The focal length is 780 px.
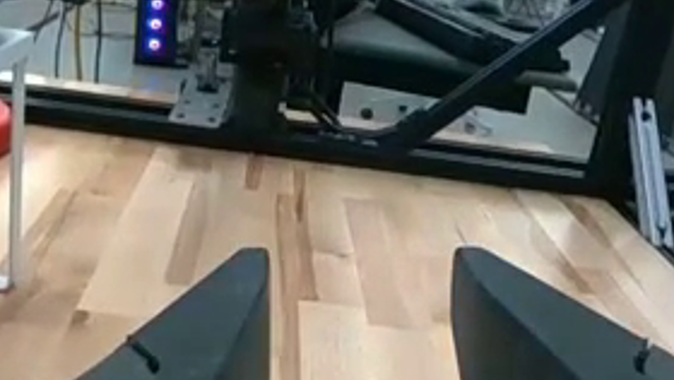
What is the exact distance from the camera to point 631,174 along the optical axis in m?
0.877

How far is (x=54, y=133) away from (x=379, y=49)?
54.2 centimetres

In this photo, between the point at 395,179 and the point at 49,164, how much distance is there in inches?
13.57

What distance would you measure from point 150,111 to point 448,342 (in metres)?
0.436

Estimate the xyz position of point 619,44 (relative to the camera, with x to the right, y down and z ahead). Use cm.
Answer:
(31.0, -16.2, 86.8)

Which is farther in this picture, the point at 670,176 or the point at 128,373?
the point at 670,176

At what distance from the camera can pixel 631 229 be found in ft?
2.635

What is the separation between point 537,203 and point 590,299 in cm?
21.1

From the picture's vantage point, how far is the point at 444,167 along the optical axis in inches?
33.16

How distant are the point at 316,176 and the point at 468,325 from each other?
2.234 ft

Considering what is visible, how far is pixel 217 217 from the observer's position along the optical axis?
63.9cm

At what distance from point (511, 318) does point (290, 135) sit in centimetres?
73.8

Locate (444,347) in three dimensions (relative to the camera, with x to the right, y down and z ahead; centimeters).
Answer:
(6.9, 10.3, 52.4)

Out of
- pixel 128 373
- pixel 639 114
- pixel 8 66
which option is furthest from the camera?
pixel 639 114

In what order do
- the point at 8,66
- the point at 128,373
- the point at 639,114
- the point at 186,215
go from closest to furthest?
the point at 128,373 < the point at 8,66 < the point at 186,215 < the point at 639,114

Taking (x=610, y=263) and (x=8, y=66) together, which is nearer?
(x=8, y=66)

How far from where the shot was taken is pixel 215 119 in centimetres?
80.7

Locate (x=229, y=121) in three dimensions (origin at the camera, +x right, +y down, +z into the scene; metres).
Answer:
(-0.110, -0.071, 0.787)

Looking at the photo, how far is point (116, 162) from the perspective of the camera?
0.711 m

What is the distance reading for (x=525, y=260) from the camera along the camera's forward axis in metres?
0.674

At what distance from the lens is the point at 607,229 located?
31.04 inches

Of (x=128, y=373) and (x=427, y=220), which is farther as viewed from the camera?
(x=427, y=220)

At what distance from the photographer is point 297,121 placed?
84.8cm
